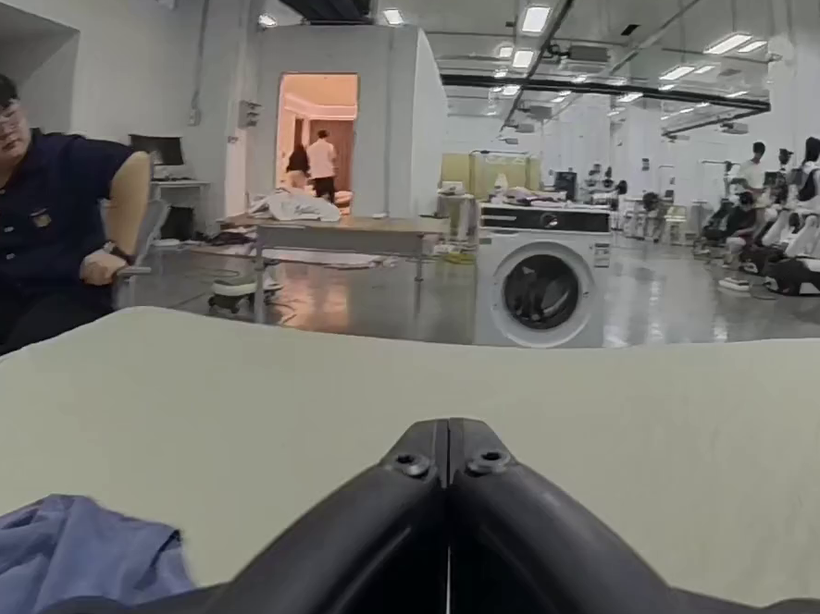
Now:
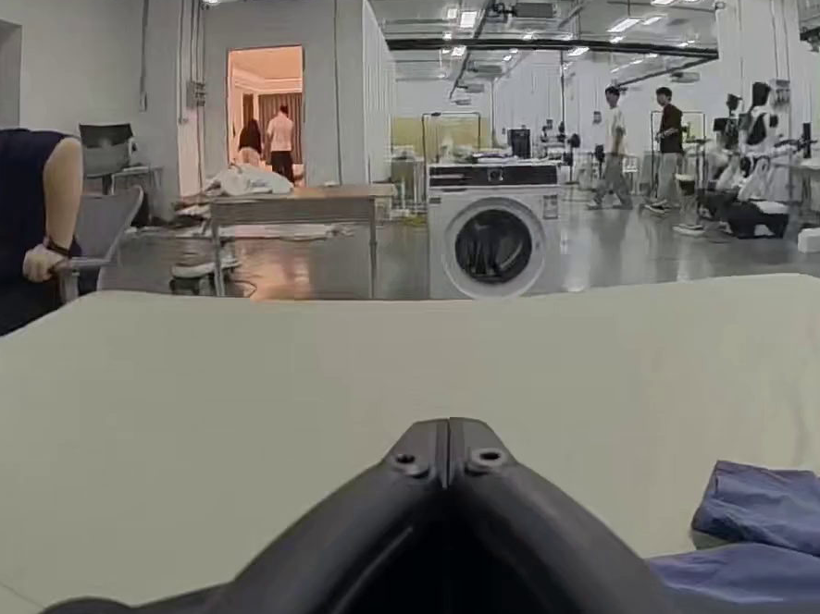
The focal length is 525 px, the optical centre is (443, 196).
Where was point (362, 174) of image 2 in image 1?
[409, 207]
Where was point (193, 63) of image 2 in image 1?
[247, 83]
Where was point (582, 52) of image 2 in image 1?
[634, 98]
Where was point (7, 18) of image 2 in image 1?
[66, 22]
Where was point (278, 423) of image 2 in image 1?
[318, 464]
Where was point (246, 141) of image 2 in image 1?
[294, 164]
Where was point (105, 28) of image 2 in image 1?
[161, 40]
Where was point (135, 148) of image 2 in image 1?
[183, 162]
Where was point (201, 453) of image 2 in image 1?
[235, 490]
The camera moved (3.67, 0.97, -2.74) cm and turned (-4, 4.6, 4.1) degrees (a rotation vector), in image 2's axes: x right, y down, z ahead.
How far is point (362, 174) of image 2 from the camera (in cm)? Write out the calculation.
Same point in image 1: (409, 207)
Lens distortion: small
Corrected for the turn = (409, 207) rotated by (4, -4.6, -4.1) degrees = (366, 174)
Disparity in x = 366 - 362 = 4 px, too small to triangulate
Estimated depth ≈ 717.9 cm
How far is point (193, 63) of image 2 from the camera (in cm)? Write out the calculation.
Same point in image 1: (247, 83)
Lens distortion: too large to triangulate
Estimated depth ≈ 660.6 cm
